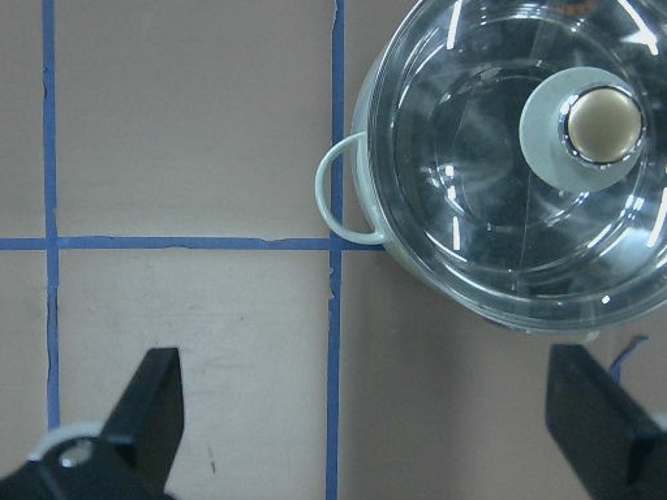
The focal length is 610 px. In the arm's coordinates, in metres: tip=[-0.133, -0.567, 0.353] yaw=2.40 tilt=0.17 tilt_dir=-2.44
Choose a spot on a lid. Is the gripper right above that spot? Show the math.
Lid: at (547, 133)
Going straight down, the gripper lands at: (335, 244)
Gap right in the image ≈ 0.112 m
Gap up in the image ≈ 0.074 m
Image right, in the arm's axes = (cos(yaw), sin(yaw)) = (cos(2.40), sin(2.40)) = (-0.737, 0.675)
Image up, in the arm's axes = (-sin(yaw), cos(yaw)) = (-0.675, -0.737)
Move = gap right × image right + gap up × image up = 0.112 × (-0.737, 0.675) + 0.074 × (-0.675, -0.737) = (-0.132, 0.021) m
Target = tip + move = (-0.133, -0.567) + (-0.132, 0.021) = (-0.265, -0.546) m
Distance to move = √((-0.132)² + 0.021²) = 0.134 m
Lined up (within 0.02 m)? 0.134 ≥ 0.02, so no
